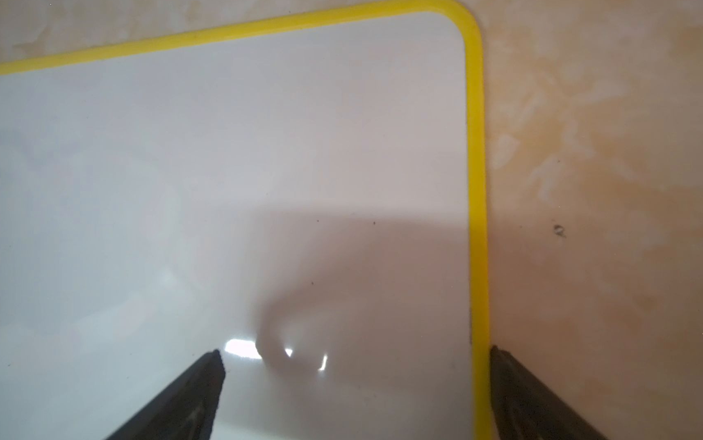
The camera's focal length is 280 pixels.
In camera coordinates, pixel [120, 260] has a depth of 0.13 m.
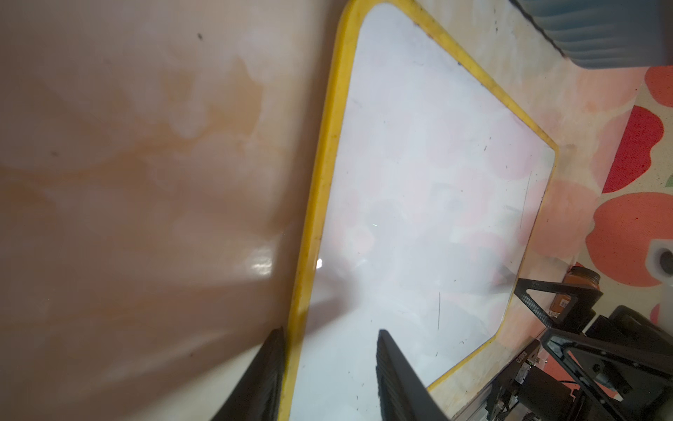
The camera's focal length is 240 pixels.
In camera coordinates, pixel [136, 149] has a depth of 0.06 m.
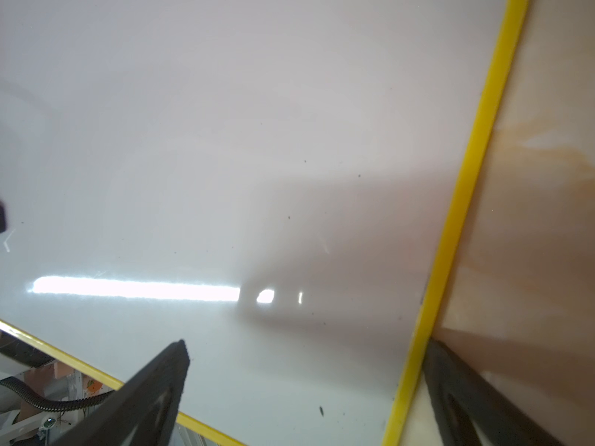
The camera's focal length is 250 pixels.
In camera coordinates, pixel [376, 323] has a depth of 0.11 m.
